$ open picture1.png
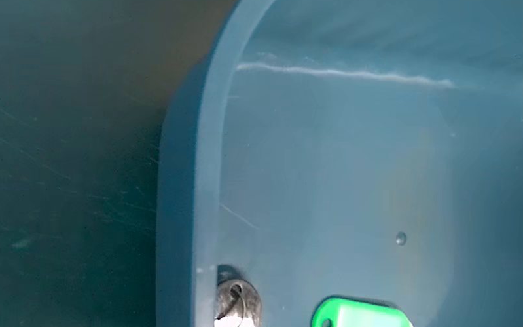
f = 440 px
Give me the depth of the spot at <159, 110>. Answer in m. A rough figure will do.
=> Approximately 0.16m
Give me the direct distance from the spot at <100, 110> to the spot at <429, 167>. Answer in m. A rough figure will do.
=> Approximately 0.15m
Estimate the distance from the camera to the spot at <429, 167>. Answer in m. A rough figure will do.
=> Approximately 0.22m
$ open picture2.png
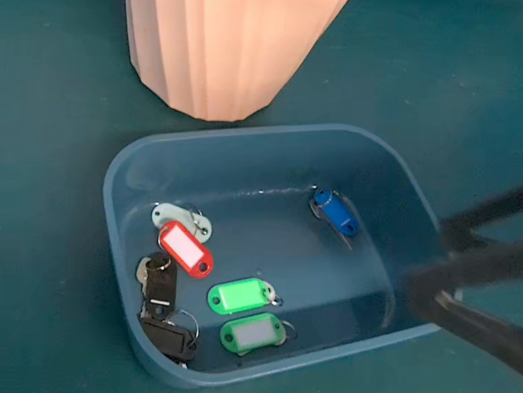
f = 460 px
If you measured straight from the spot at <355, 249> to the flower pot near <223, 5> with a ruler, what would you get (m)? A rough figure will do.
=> Approximately 0.21m
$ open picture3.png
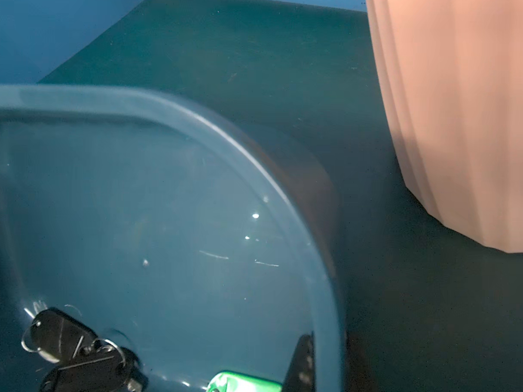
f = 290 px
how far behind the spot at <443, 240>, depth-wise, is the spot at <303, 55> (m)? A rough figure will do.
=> Approximately 0.16m
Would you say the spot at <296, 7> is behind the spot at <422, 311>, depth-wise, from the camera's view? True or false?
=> True
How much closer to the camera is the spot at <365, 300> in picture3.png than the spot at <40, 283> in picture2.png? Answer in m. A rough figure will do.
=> 0.13m
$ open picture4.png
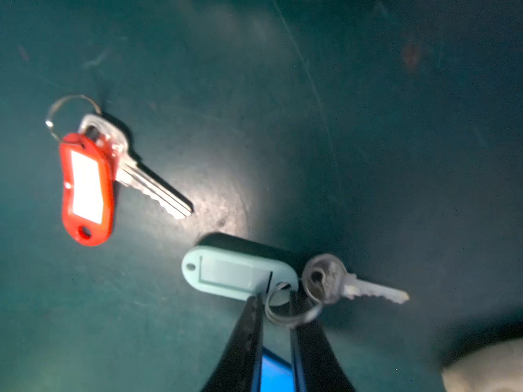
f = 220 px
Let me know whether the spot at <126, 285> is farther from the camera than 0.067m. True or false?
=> True
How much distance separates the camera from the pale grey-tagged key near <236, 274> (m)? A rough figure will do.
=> Approximately 0.09m
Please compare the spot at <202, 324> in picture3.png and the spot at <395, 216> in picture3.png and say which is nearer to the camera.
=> The spot at <202, 324> in picture3.png
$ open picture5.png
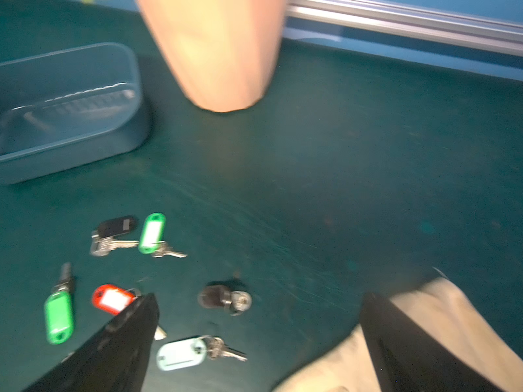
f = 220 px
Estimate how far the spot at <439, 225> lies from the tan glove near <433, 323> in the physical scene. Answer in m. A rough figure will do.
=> Approximately 0.13m
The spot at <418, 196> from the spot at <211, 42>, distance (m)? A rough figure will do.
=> Approximately 0.34m
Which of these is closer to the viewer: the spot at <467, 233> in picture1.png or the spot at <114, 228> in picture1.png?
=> The spot at <114, 228> in picture1.png
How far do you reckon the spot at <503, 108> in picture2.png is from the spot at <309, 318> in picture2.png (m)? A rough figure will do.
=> Approximately 0.36m
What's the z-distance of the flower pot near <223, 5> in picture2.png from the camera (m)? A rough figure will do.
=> Approximately 0.31m
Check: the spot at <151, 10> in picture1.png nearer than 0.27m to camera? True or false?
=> True
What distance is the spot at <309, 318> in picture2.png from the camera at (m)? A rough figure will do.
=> Approximately 0.35m
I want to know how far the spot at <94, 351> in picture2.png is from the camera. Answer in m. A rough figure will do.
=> Approximately 0.28m
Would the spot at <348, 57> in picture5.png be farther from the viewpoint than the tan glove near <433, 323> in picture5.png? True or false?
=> True
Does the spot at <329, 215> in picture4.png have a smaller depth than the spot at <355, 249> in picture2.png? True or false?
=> True
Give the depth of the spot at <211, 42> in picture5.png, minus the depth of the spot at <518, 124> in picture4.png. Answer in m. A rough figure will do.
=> 0.16m
